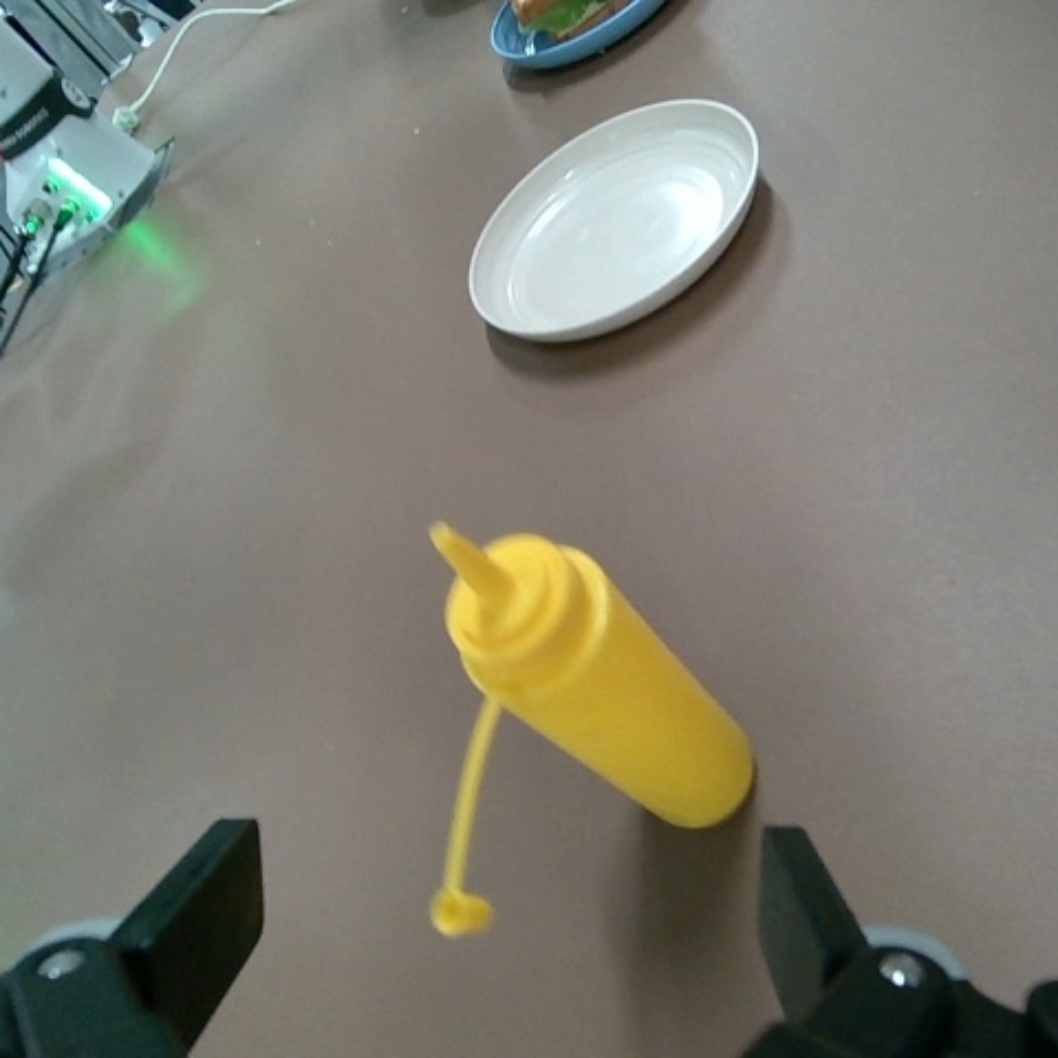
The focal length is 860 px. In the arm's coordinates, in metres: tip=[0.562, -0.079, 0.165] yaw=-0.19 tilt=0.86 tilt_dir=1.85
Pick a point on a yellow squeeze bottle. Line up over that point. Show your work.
Yellow squeeze bottle: at (552, 640)
Going straight down, the gripper lands at: (776, 965)
Offset right in the image ~ -0.006 m
Offset up in the image ~ 0.058 m
Image right, in the arm's axes = (cos(yaw), sin(yaw)) = (cos(-0.19), sin(-0.19)) = (0.982, -0.189)
Image up, in the arm's axes = (-sin(yaw), cos(yaw)) = (0.189, 0.982)
Move = offset right * image right + offset up * image up = -0.006 * (0.982, -0.189) + 0.058 * (0.189, 0.982) = (0.005, 0.058) m
New position = tip + move = (0.562, -0.079) + (0.005, 0.058) = (0.567, -0.021) m
Distance to move = sqrt(0.005**2 + 0.058**2) = 0.058 m
Lined up before the move (within 0.02 m)? 0.058 >= 0.02, so no
